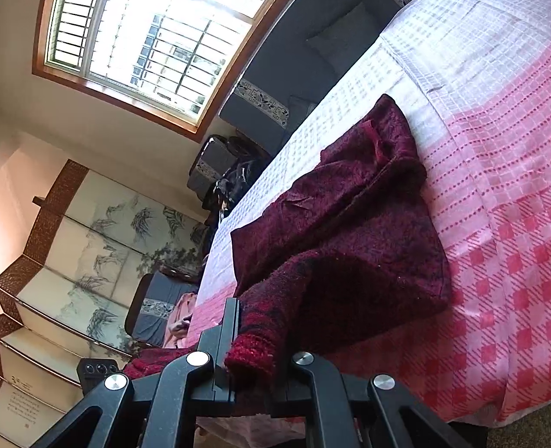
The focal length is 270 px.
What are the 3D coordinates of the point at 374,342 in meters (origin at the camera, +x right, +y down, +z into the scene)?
(0.090, 0.103, 0.210)

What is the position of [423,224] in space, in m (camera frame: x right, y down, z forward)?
(0.130, -0.001, 0.210)

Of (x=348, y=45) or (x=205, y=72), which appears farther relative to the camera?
(x=205, y=72)

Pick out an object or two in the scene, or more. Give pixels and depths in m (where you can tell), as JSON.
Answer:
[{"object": "folding painted screen", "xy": [77, 256], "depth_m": 1.745}, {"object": "bed cover", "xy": [510, 204]}]

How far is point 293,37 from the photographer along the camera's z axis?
1080 millimetres

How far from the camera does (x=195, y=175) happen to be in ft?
6.384

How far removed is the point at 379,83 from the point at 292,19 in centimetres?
96.1

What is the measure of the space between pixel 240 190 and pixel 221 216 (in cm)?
23.1

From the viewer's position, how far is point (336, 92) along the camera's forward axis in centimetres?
57.2

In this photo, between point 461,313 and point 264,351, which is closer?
point 264,351

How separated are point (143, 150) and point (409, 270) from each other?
219.0cm

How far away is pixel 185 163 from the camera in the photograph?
2025 mm

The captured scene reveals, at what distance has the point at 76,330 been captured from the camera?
146.0 cm

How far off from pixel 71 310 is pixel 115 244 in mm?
678

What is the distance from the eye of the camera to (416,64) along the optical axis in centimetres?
31.8

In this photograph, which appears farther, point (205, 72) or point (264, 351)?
point (205, 72)

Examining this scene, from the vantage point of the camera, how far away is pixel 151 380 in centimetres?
6.8

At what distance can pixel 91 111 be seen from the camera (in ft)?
5.450
